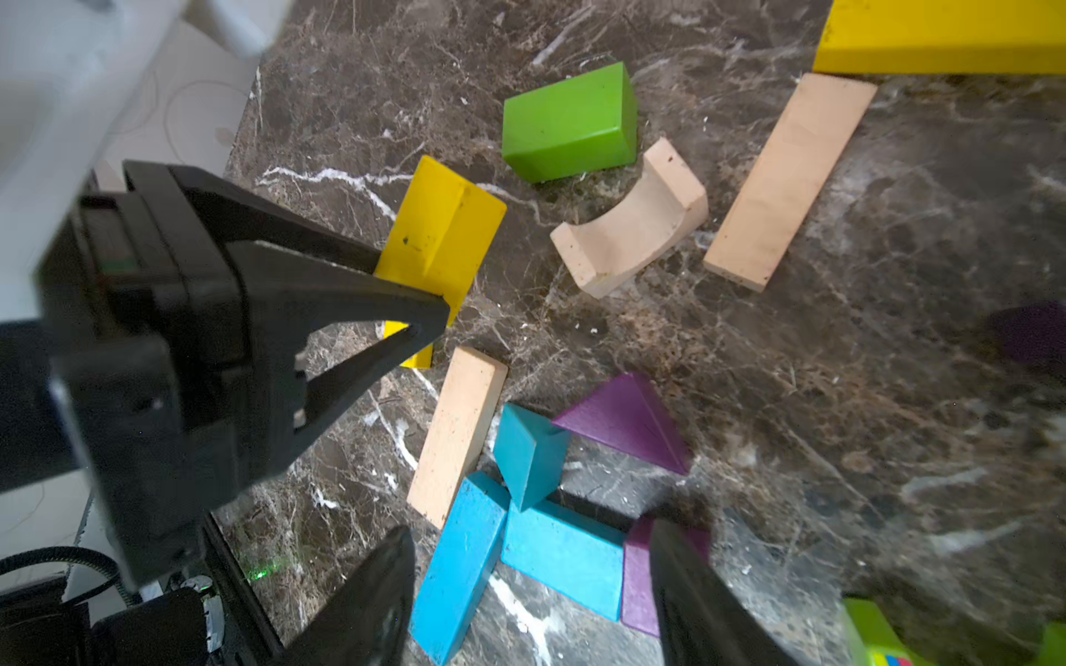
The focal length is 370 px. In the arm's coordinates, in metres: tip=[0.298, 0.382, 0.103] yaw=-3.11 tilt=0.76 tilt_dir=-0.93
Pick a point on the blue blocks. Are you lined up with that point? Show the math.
Blue blocks: at (562, 553)
Spot straight below the gripper: (623, 473)
Gap right in the picture ≈ -0.025 m
Gap up in the picture ≈ -0.033 m
Picture right, in the arm's axes = (cos(yaw), sin(yaw)) = (cos(-3.11), sin(-3.11)) = (-1.000, -0.032)
Picture up, in the arm's axes = (-sin(yaw), cos(yaw)) = (0.032, -1.000)
Move = gap right × picture right + gap up × picture up = -0.025 × (-1.000, -0.032) + (-0.033) × (0.032, -1.000) = (0.024, 0.034) m
Target = tip + move = (0.298, 0.382) + (0.024, 0.034) = (0.322, 0.416) m
Distance to move = √(0.024² + 0.034²) = 0.042 m
Lined up (within 0.02 m)? 0.042 ≥ 0.02, so no
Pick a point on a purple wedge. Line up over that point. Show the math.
Purple wedge: at (629, 421)
Spot straight below the gripper: (623, 473)
Gap right in the picture ≈ 0.011 m
Gap up in the picture ≈ 0.025 m
Picture right, in the arm's axes = (cos(yaw), sin(yaw)) = (cos(-3.11), sin(-3.11)) = (-1.000, -0.032)
Picture up, in the arm's axes = (-sin(yaw), cos(yaw)) = (0.032, -1.000)
Move = gap right × picture right + gap up × picture up = 0.011 × (-1.000, -0.032) + 0.025 × (0.032, -1.000) = (-0.010, -0.025) m
Target = tip + move = (0.298, 0.382) + (-0.010, -0.025) = (0.288, 0.357) m
Distance to move = √((-0.010)² + (-0.025)²) = 0.027 m
Already lined up (within 0.02 m)? 0.027 ≥ 0.02, so no
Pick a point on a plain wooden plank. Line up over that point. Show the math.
Plain wooden plank: at (791, 178)
Spot straight below the gripper: (623, 473)
Gap right in the picture ≈ 0.070 m
Gap up in the picture ≈ 0.111 m
Picture right, in the arm's axes = (cos(yaw), sin(yaw)) = (cos(-3.11), sin(-3.11)) = (-1.000, -0.032)
Picture up, in the arm's axes = (-sin(yaw), cos(yaw)) = (0.032, -1.000)
Move = gap right × picture right + gap up × picture up = 0.070 × (-1.000, -0.032) + 0.111 × (0.032, -1.000) = (-0.066, -0.113) m
Target = tip + move = (0.298, 0.382) + (-0.066, -0.113) = (0.232, 0.269) m
Distance to move = √((-0.066)² + (-0.113)²) = 0.131 m
Already lined up (within 0.02 m)? 0.131 ≥ 0.02, so no
